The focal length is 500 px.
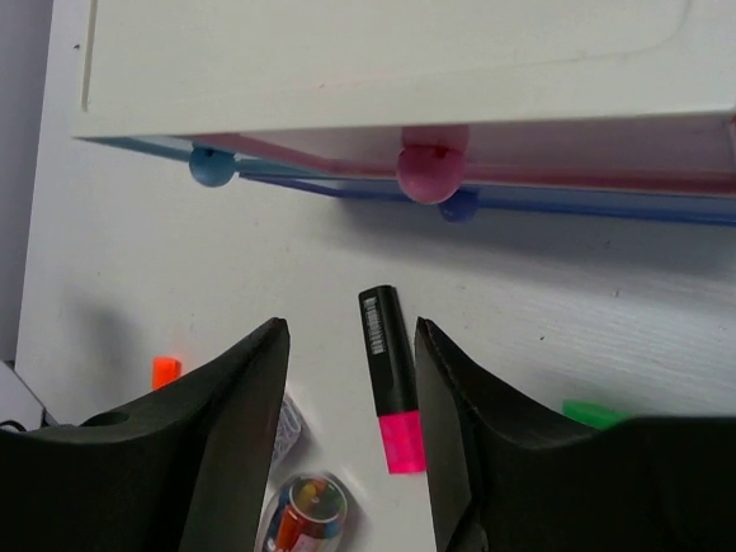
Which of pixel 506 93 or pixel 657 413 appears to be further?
pixel 657 413

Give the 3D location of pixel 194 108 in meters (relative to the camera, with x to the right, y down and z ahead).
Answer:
(-0.050, -0.048, 0.142)

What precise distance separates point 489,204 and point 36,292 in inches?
27.32

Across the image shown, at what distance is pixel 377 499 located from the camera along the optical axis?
29.9 cm

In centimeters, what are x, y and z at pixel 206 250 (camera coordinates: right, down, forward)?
(-13.8, -2.2, 42.4)

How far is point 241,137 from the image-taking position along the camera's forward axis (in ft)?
0.50

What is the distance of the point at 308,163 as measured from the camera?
7.40 inches

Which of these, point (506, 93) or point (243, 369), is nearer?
point (506, 93)

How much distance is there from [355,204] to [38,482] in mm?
281

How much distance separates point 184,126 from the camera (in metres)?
0.14

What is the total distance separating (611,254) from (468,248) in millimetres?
71

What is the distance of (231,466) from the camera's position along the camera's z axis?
0.09 meters

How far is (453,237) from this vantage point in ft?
0.89

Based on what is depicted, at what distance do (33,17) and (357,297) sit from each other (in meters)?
0.72

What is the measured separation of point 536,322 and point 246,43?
0.590 ft

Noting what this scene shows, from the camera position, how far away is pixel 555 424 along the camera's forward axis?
0.07 m

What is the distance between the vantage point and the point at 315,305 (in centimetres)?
33.7

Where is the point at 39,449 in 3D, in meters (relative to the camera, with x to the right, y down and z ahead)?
(-0.028, 0.015, 0.042)

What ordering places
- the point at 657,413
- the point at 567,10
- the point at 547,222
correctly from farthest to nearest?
the point at 547,222 → the point at 657,413 → the point at 567,10

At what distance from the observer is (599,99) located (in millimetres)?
73

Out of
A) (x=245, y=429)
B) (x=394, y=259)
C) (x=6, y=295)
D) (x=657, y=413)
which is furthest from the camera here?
(x=6, y=295)

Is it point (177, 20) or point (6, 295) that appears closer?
point (177, 20)

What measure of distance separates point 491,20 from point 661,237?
6.37 inches
